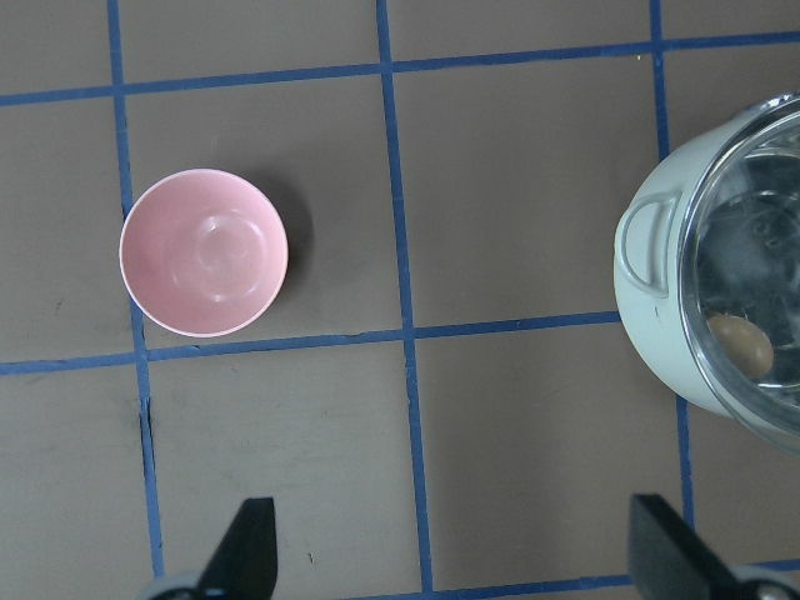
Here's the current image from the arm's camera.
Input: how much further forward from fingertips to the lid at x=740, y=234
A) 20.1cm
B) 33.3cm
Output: B
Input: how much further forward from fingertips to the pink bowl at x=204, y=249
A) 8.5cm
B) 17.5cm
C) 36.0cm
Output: C
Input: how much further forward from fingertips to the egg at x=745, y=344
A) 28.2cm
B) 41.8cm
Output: A
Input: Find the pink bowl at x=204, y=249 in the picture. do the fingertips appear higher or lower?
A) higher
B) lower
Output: B
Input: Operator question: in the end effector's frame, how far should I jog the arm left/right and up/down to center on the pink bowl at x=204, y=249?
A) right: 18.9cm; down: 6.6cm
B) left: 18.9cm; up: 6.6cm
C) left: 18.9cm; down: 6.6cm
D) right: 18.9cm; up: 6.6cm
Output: B
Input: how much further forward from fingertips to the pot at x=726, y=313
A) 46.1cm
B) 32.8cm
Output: B
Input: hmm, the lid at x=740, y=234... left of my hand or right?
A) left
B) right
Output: B
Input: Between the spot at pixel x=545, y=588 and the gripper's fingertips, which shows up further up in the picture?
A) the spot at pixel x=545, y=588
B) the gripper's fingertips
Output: B
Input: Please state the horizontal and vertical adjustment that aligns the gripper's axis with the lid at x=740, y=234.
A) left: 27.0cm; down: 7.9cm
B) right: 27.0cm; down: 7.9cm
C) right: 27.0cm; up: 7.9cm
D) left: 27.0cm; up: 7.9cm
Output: C
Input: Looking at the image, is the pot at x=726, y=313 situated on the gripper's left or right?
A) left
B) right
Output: B
